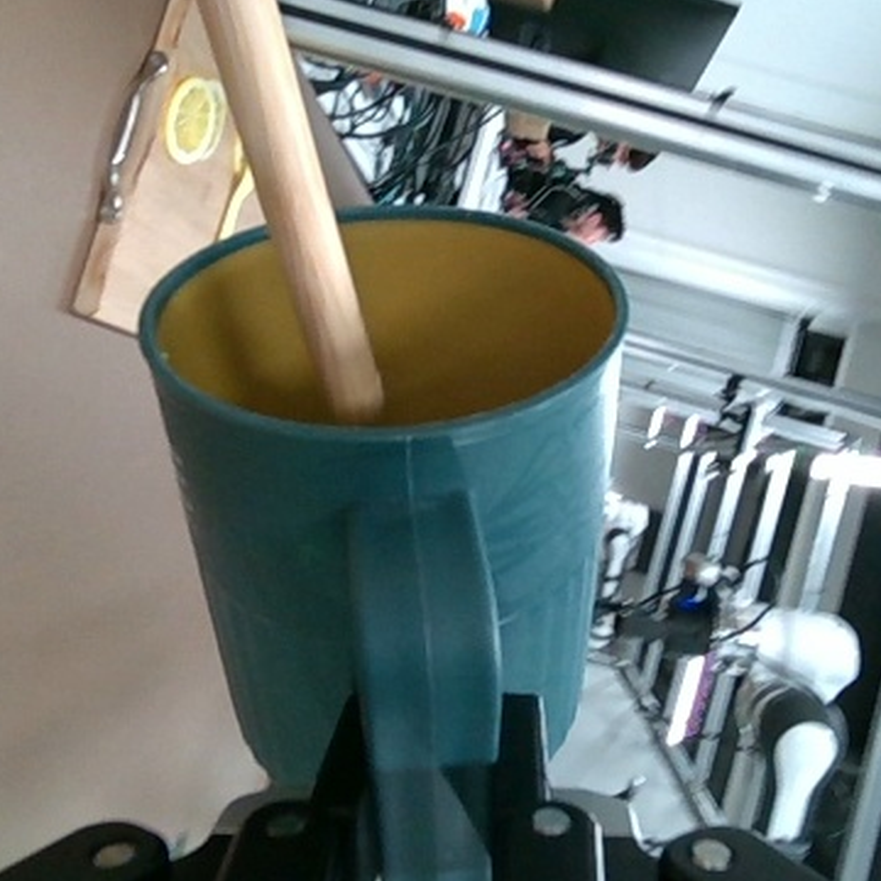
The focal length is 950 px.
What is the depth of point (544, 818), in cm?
11.8
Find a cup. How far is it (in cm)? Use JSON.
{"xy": [397, 561], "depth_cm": 12.8}
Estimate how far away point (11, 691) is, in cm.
67.2
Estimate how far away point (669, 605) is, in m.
1.172
